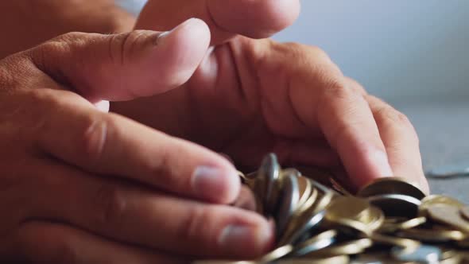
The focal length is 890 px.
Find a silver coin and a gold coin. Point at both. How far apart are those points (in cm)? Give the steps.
Silver coin: at (287, 202), depth ≈ 29.3 cm
Gold coin: at (343, 248), depth ≈ 28.5 cm
Difference in the image plane ≈ 2.2 cm
Depth difference = 29.3 − 28.5 = 0.8 cm
Distance = √(difference in the image plane² + depth difference²) = √(2.2² + 0.8²) = 2.3 cm
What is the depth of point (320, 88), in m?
0.405
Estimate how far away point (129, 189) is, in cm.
29.7
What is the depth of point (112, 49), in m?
0.335
